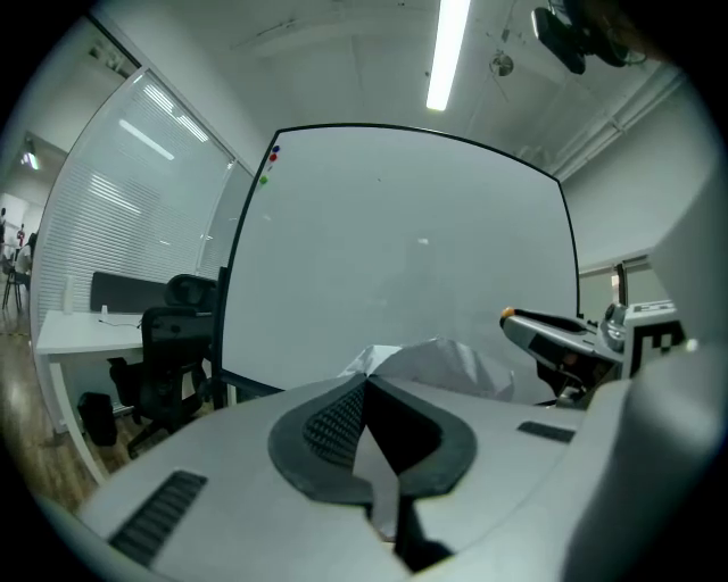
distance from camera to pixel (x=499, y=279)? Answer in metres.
0.398
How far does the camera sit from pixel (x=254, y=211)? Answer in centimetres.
46.0
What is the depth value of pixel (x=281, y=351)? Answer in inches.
16.3
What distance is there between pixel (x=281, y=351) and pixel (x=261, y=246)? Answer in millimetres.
304
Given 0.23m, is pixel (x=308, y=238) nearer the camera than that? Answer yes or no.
no
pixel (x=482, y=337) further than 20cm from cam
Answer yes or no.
yes
